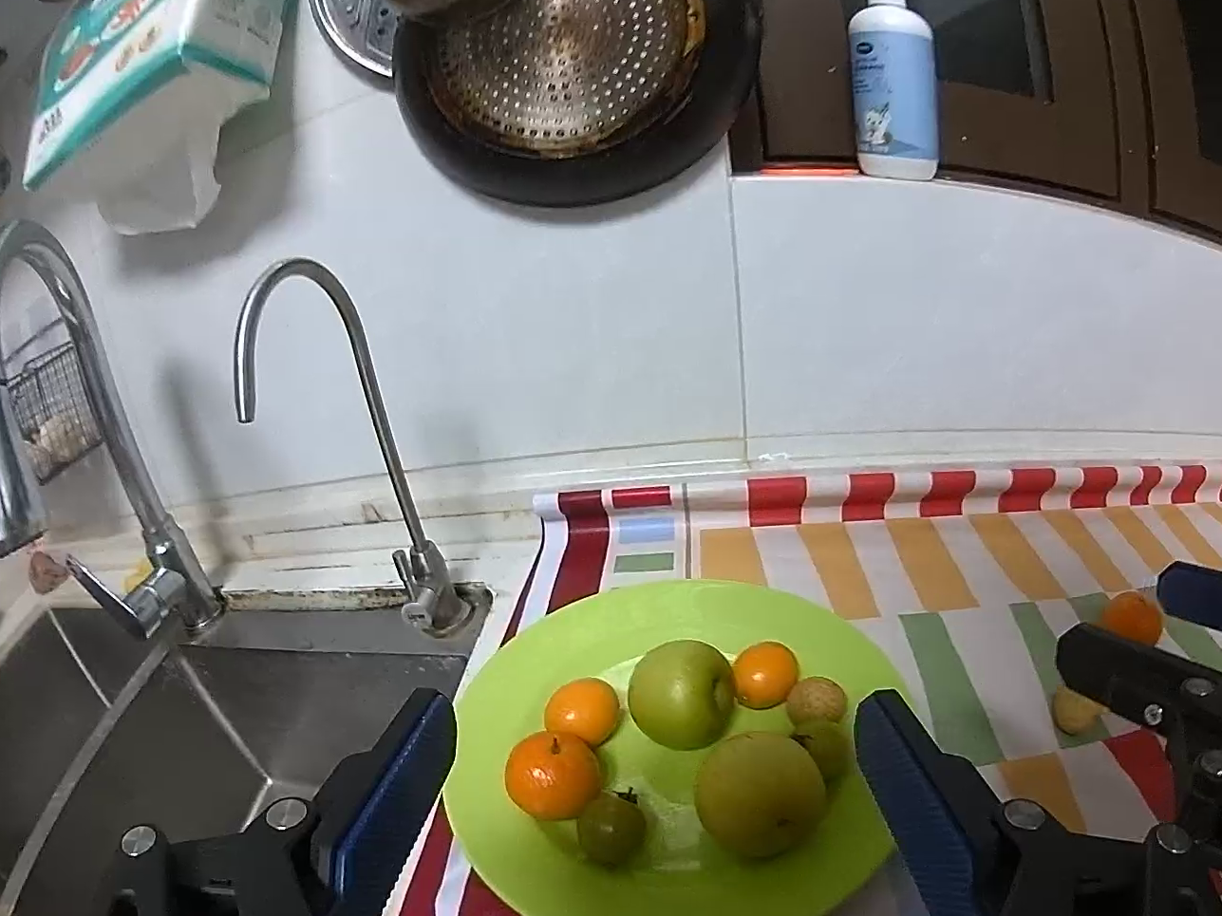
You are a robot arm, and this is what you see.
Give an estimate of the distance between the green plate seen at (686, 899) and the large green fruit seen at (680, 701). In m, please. 0.083
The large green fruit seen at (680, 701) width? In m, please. 0.047
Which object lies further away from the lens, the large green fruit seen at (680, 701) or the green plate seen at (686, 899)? large green fruit
